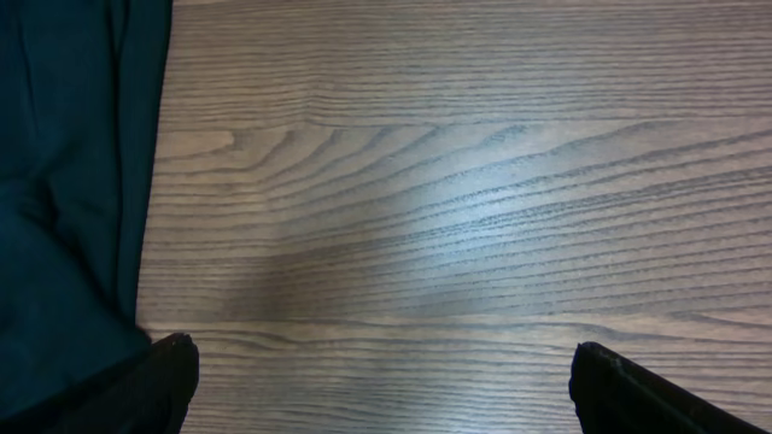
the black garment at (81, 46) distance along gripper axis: 0.20 m.
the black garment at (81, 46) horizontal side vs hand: Left.
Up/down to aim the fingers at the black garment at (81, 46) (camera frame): Up.
